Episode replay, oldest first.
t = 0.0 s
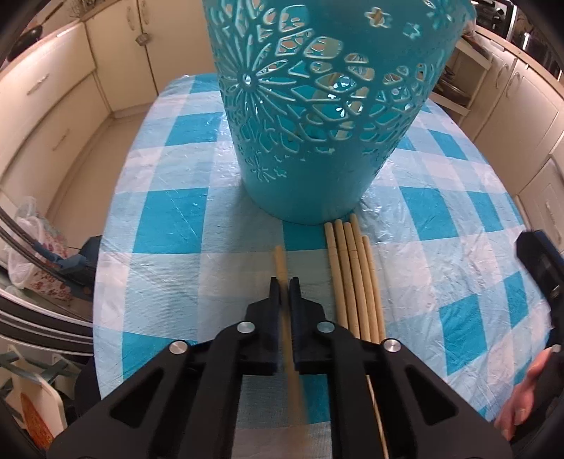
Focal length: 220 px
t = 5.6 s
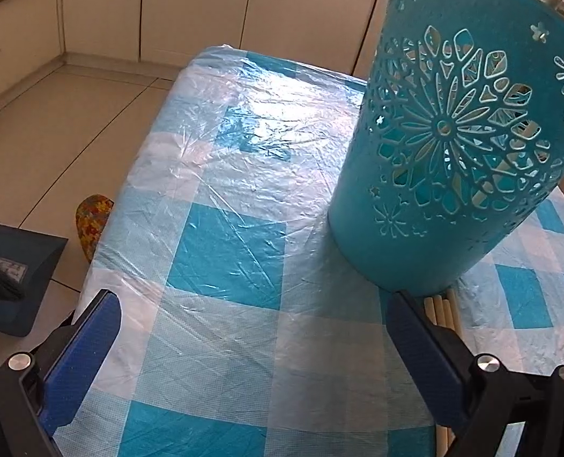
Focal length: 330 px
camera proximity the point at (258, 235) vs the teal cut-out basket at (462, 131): the teal cut-out basket at (462, 131)
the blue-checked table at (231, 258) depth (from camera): 16.8 centimeters
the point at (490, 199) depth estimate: 11.3 centimeters
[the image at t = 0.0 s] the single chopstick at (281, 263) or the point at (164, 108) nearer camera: the single chopstick at (281, 263)
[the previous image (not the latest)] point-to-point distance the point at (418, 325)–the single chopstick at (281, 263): 10.6 centimeters
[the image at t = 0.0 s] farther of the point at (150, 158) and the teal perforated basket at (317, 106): the point at (150, 158)
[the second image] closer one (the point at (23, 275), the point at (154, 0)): the point at (23, 275)
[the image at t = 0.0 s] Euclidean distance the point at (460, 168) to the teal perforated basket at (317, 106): 26.3 centimeters
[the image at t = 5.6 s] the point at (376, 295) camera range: 17.5 centimeters
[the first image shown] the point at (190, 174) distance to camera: 16.9 centimeters
